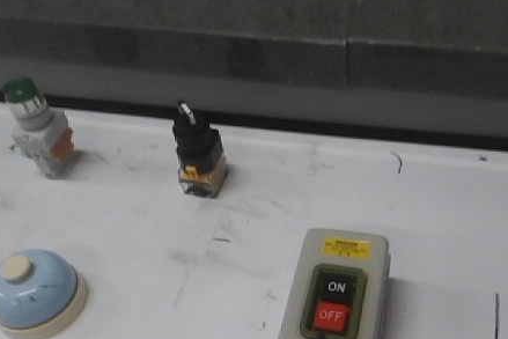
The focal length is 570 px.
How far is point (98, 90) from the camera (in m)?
0.535
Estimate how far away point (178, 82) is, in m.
0.504
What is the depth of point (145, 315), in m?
0.396
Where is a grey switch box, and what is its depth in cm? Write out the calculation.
Location: (330, 309)
Endpoints: (288, 299), (383, 315)
Apparent span = √((383 - 288)² + (315 - 299)²) = 96 px
Actual span ≈ 5.7 cm
Depth = focal length · actual span / apparent span = 570 · 5.7 / 96 = 33.8 cm
